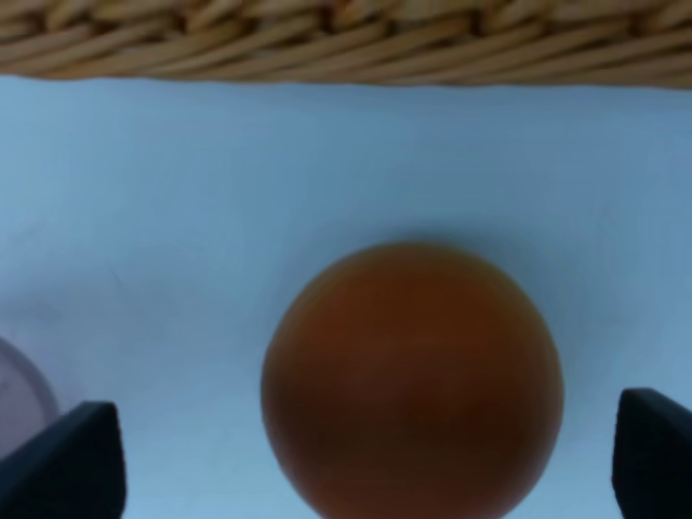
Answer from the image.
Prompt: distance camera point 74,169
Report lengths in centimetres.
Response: Around 18.8cm

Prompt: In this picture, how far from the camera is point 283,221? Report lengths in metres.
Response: Around 0.184m

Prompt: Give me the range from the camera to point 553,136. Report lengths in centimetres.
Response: Around 17.9cm

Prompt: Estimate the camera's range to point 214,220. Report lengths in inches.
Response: Around 7.3in

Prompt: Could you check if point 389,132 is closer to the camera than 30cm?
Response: Yes

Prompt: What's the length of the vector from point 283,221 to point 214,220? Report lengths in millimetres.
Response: Around 20mm

